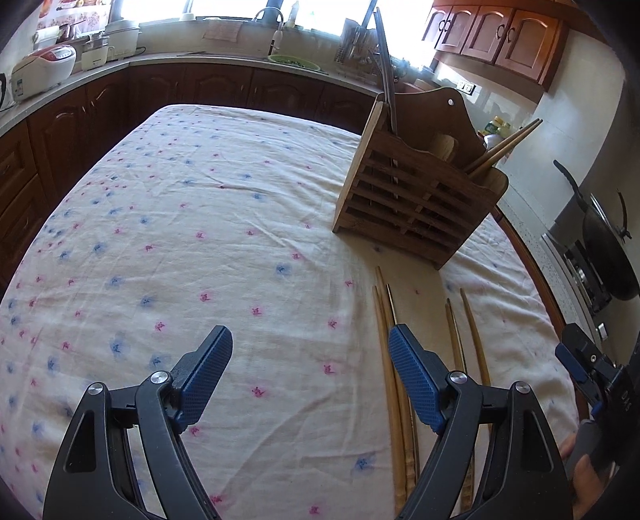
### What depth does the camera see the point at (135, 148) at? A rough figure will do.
roughly 26 cm

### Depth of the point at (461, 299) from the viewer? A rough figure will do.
roughly 26 cm

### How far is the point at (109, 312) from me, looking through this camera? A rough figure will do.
roughly 13 cm

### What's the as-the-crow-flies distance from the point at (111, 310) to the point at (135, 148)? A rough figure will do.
roughly 26 cm

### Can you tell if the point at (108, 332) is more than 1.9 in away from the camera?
yep

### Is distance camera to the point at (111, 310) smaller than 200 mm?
yep

